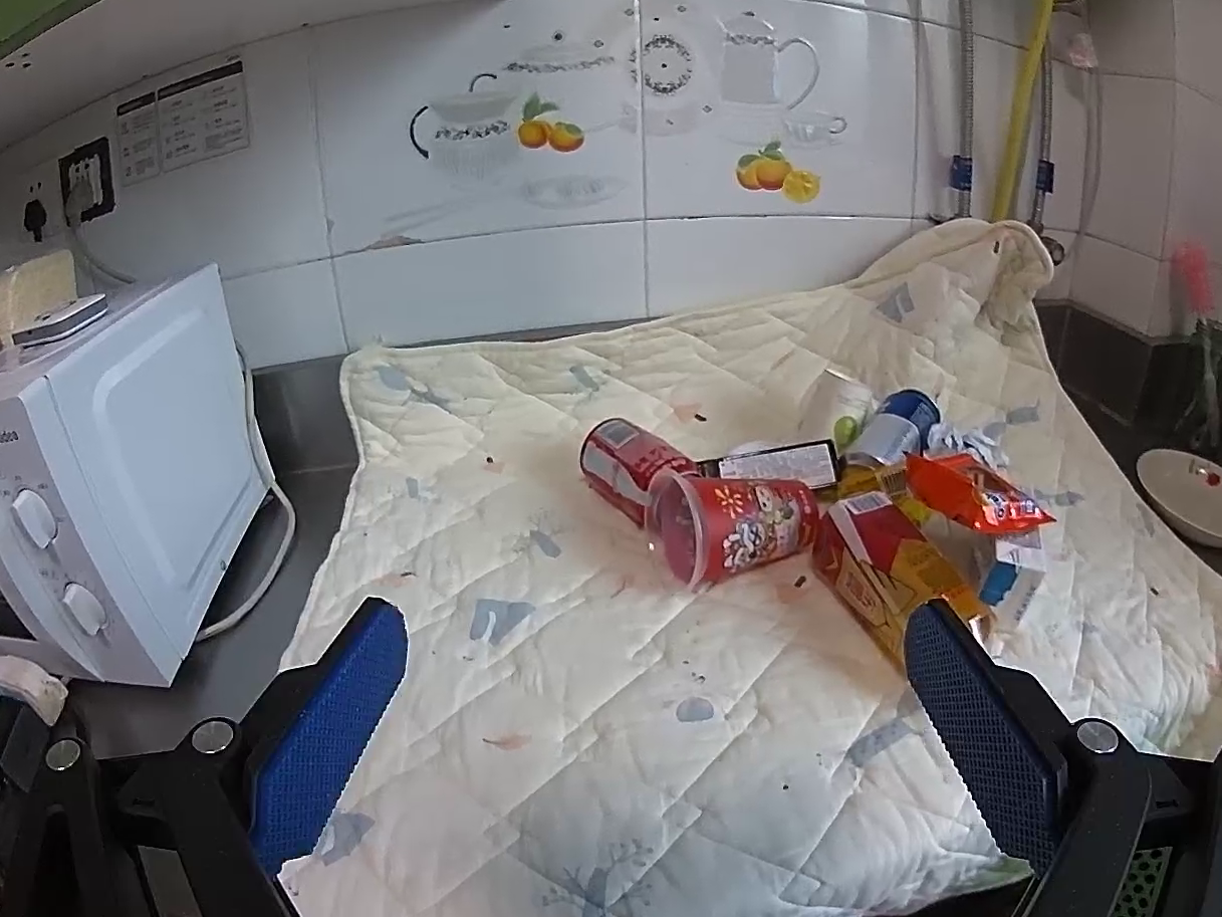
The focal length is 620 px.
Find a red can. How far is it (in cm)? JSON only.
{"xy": [620, 458], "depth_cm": 51.2}
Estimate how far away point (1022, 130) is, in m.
0.589
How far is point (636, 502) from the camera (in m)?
0.495
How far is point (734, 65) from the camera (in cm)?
55.7
